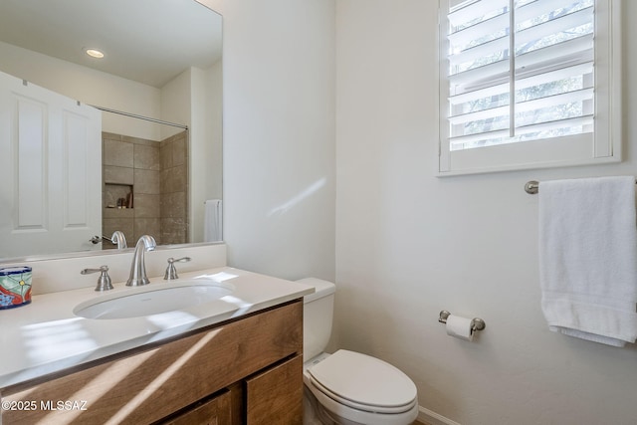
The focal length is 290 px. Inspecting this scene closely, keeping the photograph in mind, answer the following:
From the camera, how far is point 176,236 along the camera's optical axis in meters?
1.18

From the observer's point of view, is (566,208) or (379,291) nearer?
(566,208)

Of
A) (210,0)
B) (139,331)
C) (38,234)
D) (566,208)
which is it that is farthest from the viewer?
(210,0)

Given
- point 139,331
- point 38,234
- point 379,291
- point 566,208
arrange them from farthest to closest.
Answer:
point 379,291
point 566,208
point 38,234
point 139,331

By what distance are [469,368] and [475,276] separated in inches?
17.1

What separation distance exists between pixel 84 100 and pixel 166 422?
40.8 inches

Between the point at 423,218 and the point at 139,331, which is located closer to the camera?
the point at 139,331

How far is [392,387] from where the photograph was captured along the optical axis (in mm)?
1103

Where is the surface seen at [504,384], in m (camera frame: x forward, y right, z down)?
(1.25, 0.80, 0.74)

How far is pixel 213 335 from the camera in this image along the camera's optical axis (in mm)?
695

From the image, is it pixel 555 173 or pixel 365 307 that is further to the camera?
pixel 365 307

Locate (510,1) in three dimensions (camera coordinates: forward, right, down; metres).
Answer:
(1.21, 0.80, -0.88)

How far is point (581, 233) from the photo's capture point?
1.03m

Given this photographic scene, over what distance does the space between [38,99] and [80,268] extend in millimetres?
543

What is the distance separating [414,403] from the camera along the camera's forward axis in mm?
1053

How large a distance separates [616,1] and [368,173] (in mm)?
1135

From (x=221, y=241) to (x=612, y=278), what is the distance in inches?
57.8

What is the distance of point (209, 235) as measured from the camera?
1.27 meters

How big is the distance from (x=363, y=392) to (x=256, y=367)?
1.66 feet

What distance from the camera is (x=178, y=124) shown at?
1204 mm

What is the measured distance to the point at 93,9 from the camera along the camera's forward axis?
39.7 inches

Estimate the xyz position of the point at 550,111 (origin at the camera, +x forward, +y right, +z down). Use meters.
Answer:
(1.14, 0.91, -0.40)

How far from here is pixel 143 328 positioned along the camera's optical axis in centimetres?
61
